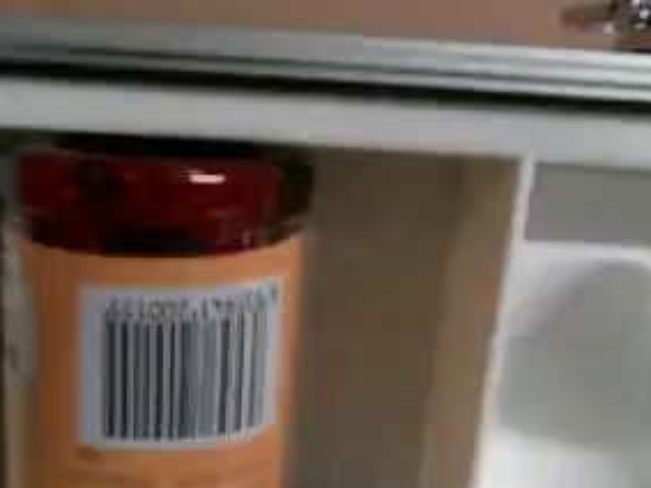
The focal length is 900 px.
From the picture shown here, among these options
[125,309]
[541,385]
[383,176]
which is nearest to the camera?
[125,309]

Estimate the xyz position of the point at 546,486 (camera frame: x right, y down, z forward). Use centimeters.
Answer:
(4.1, 4.5, 16.7)

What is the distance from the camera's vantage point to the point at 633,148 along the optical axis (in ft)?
0.385

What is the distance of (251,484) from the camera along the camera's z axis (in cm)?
12.0

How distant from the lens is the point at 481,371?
12.8cm

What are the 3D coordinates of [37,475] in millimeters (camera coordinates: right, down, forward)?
(-39, 31, 115)

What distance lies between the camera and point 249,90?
114mm

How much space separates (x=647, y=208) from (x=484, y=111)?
0.050m

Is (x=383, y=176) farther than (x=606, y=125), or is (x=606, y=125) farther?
(x=383, y=176)

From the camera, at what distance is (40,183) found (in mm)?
108

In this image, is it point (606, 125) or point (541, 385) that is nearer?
point (606, 125)

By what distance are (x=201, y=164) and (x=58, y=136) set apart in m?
0.020

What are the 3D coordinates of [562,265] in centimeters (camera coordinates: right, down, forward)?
(3.9, 0.4, 15.5)

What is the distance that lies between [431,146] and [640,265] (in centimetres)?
5.8

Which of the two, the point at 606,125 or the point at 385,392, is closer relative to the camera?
the point at 606,125

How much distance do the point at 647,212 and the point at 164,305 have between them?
85mm

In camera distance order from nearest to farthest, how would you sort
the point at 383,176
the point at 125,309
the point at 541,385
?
1. the point at 125,309
2. the point at 383,176
3. the point at 541,385

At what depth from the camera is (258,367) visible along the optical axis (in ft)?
0.381

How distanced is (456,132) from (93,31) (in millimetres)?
47

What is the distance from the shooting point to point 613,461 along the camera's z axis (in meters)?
0.166

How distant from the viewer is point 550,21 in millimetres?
230

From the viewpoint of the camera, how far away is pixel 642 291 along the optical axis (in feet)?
0.514

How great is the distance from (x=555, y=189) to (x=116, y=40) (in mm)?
76
